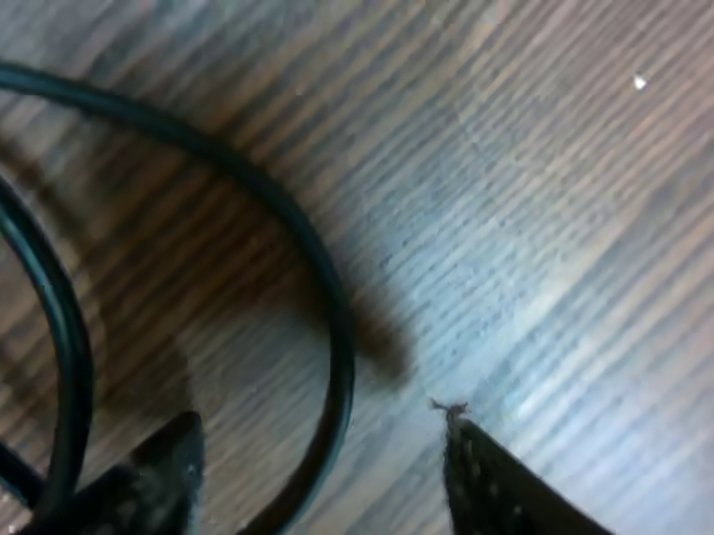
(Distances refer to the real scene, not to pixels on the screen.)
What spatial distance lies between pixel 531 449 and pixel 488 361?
0.106 feet

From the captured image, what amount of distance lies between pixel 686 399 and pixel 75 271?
149 mm

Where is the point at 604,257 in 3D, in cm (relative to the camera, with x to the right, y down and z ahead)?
(5.4, -0.2, 10.8)

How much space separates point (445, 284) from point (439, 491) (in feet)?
0.192

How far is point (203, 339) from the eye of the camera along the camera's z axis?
95 mm

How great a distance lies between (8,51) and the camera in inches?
2.76

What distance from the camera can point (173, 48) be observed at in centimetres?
7.5

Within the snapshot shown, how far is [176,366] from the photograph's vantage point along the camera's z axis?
0.096 metres

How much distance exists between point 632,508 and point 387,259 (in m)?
0.114

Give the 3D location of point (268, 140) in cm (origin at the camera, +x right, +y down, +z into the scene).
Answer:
(-1.5, -2.2, 8.3)

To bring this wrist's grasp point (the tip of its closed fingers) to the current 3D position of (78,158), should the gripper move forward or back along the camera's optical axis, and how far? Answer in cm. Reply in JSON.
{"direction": "back", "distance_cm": 1.7}

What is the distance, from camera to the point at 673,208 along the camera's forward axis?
0.107m

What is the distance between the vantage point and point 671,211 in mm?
107

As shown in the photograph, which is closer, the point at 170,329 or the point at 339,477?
the point at 170,329

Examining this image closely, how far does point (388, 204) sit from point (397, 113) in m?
0.017

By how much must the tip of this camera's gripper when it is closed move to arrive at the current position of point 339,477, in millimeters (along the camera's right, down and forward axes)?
(2, 17, 21)

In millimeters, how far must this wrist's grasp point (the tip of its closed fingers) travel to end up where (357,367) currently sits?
17

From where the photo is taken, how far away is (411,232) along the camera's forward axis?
96 millimetres

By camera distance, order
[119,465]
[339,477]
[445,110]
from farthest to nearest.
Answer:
[339,477] → [445,110] → [119,465]

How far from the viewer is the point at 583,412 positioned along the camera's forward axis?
4.91 inches

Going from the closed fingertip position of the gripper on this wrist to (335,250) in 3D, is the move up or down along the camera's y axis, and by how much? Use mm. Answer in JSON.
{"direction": "up", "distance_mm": 37}

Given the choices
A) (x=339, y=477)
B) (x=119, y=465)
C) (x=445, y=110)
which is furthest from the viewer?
(x=339, y=477)

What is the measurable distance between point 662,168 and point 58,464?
0.137 m

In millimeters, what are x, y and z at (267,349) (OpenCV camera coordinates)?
(-19, 17, 99)

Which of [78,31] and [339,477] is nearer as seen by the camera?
[78,31]

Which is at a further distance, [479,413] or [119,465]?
[479,413]

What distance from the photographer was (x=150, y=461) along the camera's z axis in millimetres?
70
